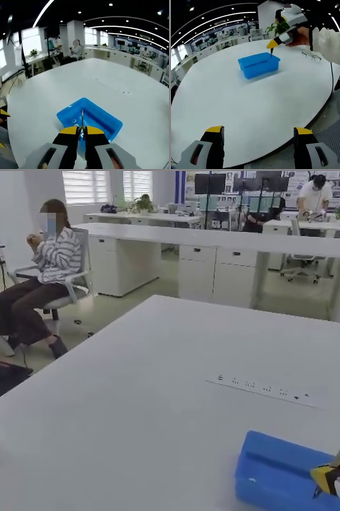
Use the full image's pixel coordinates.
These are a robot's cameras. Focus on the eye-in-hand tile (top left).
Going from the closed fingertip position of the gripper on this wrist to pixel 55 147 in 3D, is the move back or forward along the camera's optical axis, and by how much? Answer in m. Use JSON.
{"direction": "back", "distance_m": 0.076}

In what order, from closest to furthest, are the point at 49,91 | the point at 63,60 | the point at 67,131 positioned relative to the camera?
the point at 67,131, the point at 49,91, the point at 63,60

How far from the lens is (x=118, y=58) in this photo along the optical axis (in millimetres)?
2258

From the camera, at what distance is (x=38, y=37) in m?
2.92

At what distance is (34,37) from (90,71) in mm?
4274

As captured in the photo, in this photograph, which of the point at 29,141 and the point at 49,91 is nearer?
the point at 29,141

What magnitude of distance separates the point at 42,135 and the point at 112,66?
0.84 meters

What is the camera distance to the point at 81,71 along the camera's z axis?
0.62 meters

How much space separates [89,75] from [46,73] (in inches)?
15.61

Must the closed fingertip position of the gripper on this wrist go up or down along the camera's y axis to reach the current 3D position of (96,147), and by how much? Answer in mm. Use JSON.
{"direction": "up", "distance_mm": 17}

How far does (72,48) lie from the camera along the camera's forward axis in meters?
2.18

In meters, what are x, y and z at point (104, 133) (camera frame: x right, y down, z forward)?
(0.067, 0.153, 0.196)

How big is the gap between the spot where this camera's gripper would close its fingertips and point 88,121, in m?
0.13

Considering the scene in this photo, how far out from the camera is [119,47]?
460.4 centimetres

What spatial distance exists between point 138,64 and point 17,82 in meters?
4.47

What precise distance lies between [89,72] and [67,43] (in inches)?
177.26

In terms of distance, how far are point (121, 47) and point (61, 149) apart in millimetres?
5926

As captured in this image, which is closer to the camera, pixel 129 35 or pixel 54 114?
pixel 54 114

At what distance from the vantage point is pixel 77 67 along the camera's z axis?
2.307ft

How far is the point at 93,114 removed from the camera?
0.25 metres

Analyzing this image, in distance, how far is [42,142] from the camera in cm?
15.4

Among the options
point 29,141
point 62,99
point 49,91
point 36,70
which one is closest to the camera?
point 29,141

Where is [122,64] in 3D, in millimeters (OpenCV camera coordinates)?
(1293, -699, 2259)

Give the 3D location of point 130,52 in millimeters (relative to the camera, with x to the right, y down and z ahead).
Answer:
(3264, -2307, 4182)

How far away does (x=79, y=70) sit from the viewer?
63.5 cm

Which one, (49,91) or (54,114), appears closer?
(54,114)

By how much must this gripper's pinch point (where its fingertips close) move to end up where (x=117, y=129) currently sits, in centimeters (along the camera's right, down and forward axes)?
(9.4, 4.7, 3.9)
